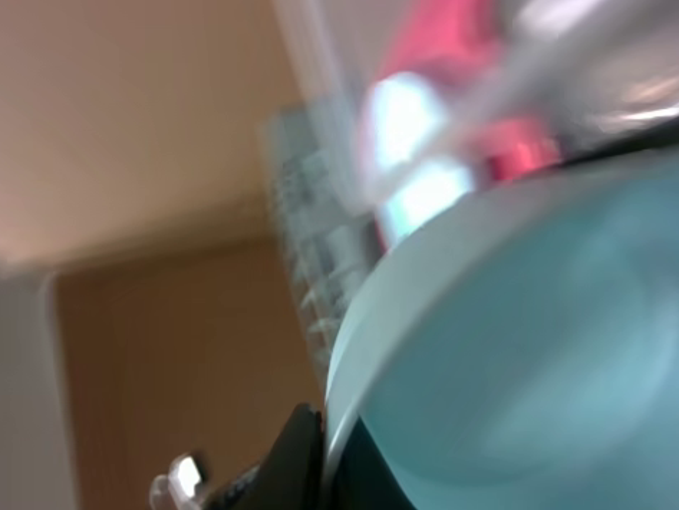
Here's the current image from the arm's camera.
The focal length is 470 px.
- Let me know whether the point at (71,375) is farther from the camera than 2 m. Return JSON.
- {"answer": false}
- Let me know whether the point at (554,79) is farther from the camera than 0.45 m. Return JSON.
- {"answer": false}
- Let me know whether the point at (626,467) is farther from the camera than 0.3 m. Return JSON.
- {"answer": false}
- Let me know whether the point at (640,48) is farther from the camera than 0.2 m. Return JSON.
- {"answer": false}
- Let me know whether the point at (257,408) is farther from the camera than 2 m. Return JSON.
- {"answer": false}
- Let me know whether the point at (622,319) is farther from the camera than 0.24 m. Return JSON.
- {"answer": false}
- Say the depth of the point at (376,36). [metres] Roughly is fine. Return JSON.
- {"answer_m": 0.41}
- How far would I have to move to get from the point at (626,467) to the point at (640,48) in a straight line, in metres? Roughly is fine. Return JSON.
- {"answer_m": 0.13}
